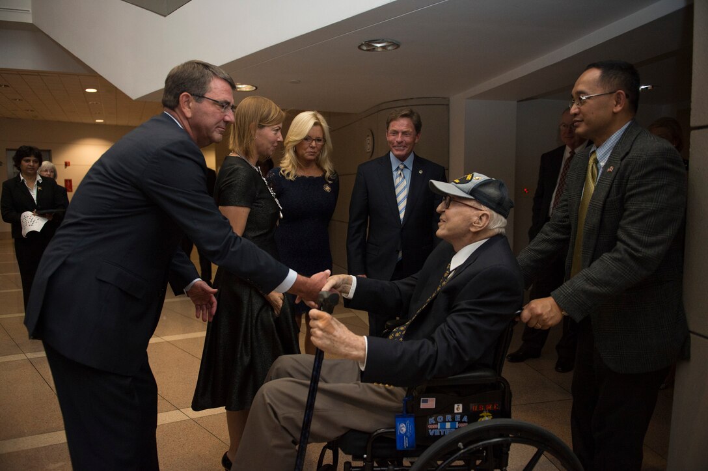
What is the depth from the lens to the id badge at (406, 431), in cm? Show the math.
Edge pixels: (404, 412), (406, 450)
True size across the line of sight ≈ 11.4 cm
Size in the image = √((406 − 404)² + (450 − 412)²) = 38 px
Focal length ≈ 510 px
Distance from the camera = focal length × true size ÷ size in the image = 510 × 11.4 ÷ 38 = 153.0 cm
